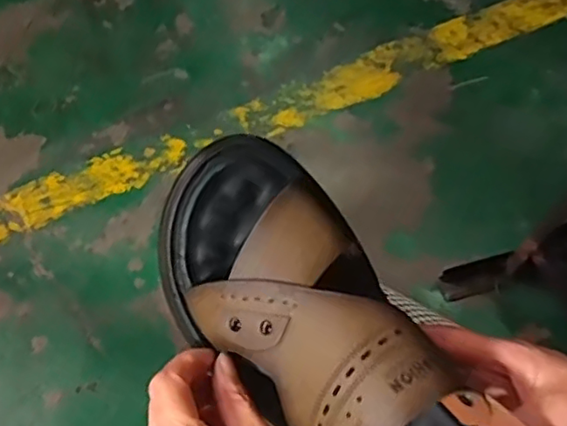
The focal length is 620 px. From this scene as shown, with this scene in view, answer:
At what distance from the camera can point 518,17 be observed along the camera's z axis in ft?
5.168

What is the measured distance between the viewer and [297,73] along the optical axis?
4.589 ft

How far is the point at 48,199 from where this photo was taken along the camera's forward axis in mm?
1173

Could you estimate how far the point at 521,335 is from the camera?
1.153 metres

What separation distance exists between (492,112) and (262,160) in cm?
116.1

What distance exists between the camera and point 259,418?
309 millimetres

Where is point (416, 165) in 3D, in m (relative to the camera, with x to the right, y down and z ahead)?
(0.262, -0.093, 1.295)

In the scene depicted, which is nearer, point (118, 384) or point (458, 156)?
point (118, 384)

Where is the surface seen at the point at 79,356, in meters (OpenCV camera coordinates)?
(-0.352, 0.248, 1.025)

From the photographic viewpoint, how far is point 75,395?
997 millimetres

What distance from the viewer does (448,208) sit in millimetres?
1234

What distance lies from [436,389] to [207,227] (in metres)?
0.143

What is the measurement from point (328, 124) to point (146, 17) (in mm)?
533

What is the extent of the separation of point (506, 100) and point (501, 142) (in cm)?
11.7

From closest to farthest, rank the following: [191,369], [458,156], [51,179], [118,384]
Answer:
[191,369] → [118,384] → [51,179] → [458,156]

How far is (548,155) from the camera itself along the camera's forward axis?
134.2cm

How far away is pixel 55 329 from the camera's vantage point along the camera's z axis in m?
1.044

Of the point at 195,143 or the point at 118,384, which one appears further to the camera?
the point at 195,143

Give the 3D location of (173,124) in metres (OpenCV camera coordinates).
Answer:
(-0.233, -0.185, 1.293)

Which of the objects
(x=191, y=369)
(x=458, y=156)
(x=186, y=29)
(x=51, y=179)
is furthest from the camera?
(x=186, y=29)

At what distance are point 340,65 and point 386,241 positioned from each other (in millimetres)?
461

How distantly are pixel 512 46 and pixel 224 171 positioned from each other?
135.5 cm
